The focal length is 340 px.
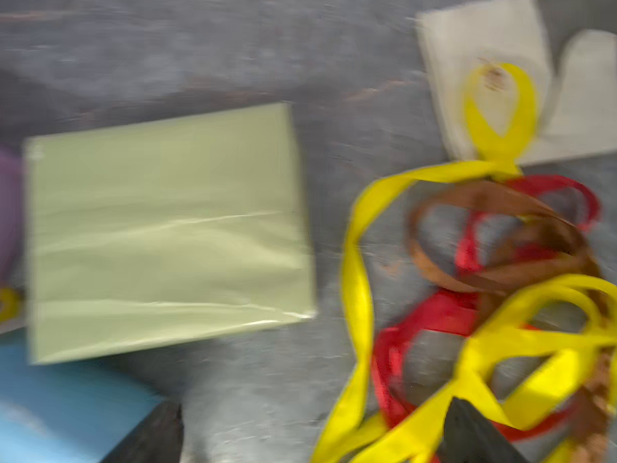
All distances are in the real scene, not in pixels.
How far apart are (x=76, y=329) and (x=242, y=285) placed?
0.103 meters

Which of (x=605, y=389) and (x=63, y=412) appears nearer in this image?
(x=63, y=412)

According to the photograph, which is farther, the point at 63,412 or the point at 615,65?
the point at 615,65

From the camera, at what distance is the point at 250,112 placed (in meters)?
0.216

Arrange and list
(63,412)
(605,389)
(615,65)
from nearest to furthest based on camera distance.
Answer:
1. (63,412)
2. (605,389)
3. (615,65)

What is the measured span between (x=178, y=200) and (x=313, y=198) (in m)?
0.104

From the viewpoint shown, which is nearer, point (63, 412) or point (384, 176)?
point (63, 412)

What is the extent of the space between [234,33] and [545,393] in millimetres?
349

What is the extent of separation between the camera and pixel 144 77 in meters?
0.291

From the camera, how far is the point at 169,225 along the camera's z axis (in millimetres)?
210

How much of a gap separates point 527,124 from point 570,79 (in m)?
0.052

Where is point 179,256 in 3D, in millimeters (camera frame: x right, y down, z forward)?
(-78, 14, 207)

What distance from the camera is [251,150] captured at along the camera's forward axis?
8.35 inches

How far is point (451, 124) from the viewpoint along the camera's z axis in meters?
0.273

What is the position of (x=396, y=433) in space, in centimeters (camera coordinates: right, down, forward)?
(6.0, 12.8, 23.6)

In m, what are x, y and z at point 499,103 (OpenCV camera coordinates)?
(0.150, -0.094, 0.268)

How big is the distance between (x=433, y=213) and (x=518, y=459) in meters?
0.212

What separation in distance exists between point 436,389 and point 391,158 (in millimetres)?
167

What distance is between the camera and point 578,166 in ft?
0.877

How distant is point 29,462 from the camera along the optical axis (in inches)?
7.27

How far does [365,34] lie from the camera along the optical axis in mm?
286

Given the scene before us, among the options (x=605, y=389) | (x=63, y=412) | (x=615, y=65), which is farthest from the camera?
(x=615, y=65)

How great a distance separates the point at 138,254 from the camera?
20.9cm
